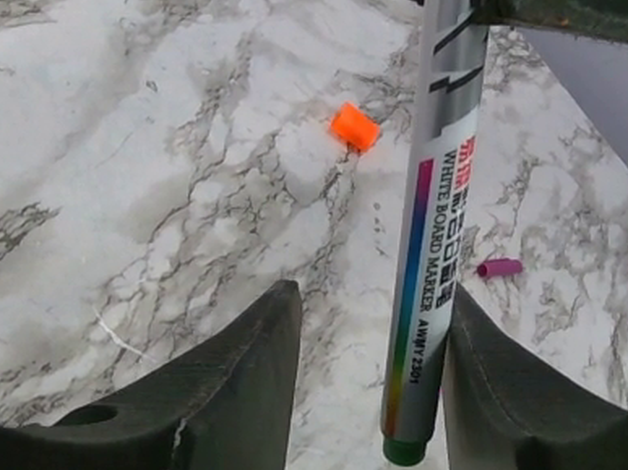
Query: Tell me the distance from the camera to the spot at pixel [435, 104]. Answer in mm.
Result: 94
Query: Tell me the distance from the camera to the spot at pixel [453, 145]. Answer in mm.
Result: 96
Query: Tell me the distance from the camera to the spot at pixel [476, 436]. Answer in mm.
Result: 77
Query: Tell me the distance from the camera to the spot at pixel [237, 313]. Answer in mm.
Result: 355
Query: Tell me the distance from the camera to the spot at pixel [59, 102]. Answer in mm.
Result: 354
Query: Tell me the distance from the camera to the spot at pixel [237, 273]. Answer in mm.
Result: 366
